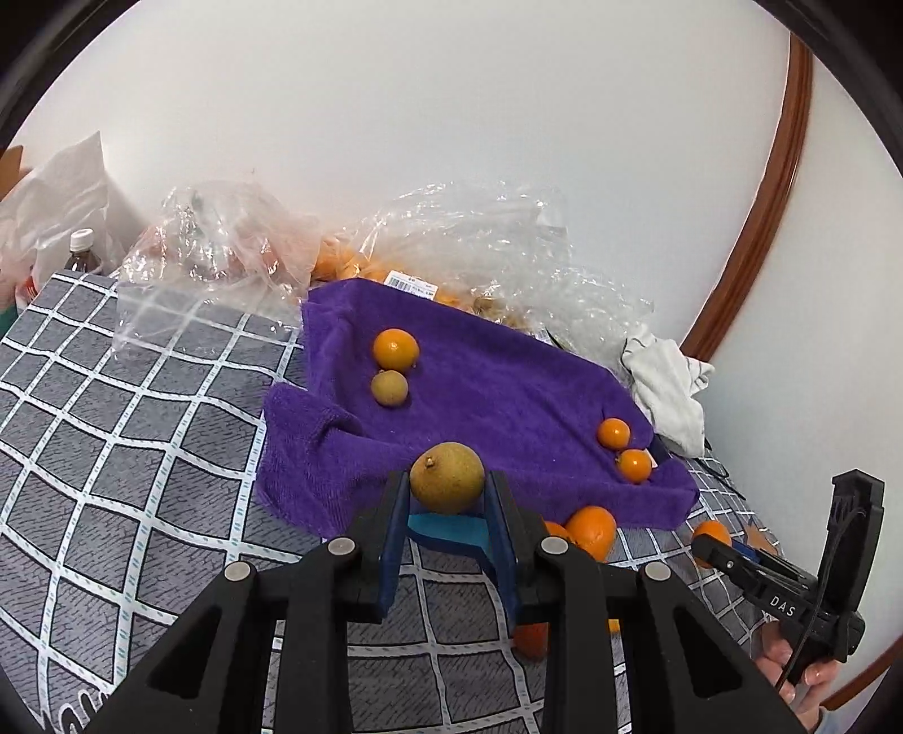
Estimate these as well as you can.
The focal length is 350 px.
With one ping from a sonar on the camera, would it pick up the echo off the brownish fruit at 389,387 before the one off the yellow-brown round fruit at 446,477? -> no
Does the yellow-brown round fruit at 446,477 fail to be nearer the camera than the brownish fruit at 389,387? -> no
